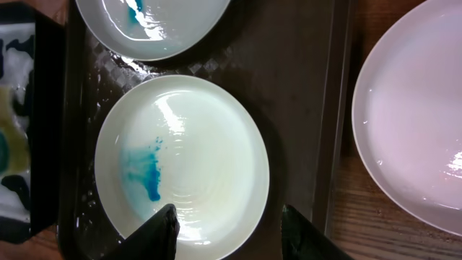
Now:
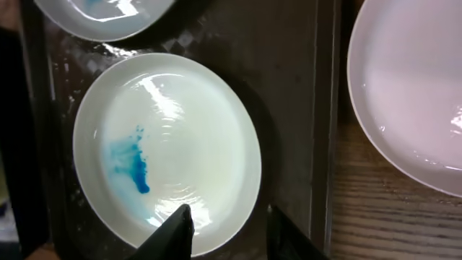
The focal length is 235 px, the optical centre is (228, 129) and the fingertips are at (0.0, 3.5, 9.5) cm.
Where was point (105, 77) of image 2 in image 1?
[135, 90]
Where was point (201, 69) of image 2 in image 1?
[223, 93]
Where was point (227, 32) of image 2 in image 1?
[249, 64]
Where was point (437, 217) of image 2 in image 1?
[427, 250]
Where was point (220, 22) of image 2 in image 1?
[243, 56]
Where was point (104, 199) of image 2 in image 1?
[116, 201]
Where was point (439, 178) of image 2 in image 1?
[429, 212]
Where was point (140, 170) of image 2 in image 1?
[153, 178]
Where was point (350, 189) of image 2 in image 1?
[348, 216]
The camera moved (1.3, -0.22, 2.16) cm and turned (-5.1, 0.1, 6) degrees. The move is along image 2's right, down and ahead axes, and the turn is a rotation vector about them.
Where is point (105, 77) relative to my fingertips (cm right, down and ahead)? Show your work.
In image 1: (135, 90)
Lens distortion: small
Without the rotation = (135, 90) rotated by (5.1, -0.1, -6) degrees = (128, 78)
Parallax in x = 128 - 105 = 23 px
Pixels from centre = 128 - 228 = -100 px
Depth = (focal length * move right - pixels from centre * move ahead) / parallax = (235 * 1.3 - (-100) * 2.16) / 23 = (305.5 - (-216)) / 23 = 521.5 / 23 = 22.7 cm
Right of the camera: about -12.1 cm
Down from the camera: about -5.0 cm
From the fingertips = (right, down, depth) - fingertips = (-12.1, -5.0, 22.7) - (0.0, 3.5, 9.5) = (-12.1, -8.5, 13.2) cm
Between the fingers? no
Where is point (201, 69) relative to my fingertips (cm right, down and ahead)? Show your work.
In image 1: (223, 93)
Lens distortion: small
Without the rotation = (223, 93) rotated by (5.1, -0.1, -6) degrees = (218, 72)
Parallax in x = 218 - 201 = 17 px
Pixels from centre = 218 - 228 = -10 px
Depth = (focal length * move right - pixels from centre * move ahead) / parallax = (235 * 1.3 - (-10) * 2.16) / 17 = (305.5 - (-21.6)) / 17 = 327.1 / 17 = 19.2 cm
Right of the camera = (x - centre x) * depth / focal length = (201 - 228) * 19.2 / 235 = -2.2 cm
Down from the camera = (y - centre y) * depth / focal length = (69 - 129) * 19.2 / 235 = -4.9 cm
From the fingertips = (right, down, depth) - fingertips = (-2.2, -4.9, 19.2) - (0.0, 3.5, 9.5) = (-2.2, -8.4, 9.7) cm
Between the fingers? no
